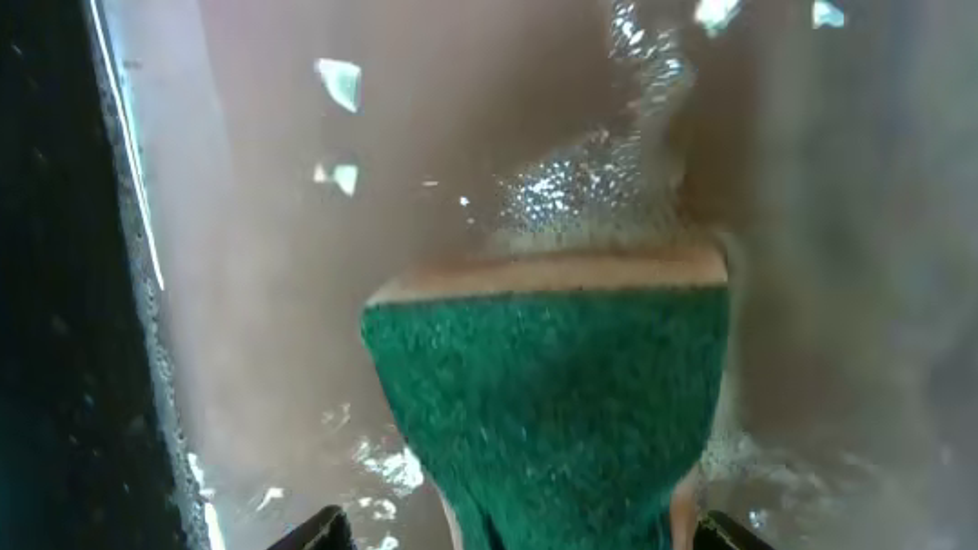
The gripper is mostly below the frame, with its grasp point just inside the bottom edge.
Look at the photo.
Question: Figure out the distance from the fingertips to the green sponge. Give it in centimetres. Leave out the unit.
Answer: 2.7

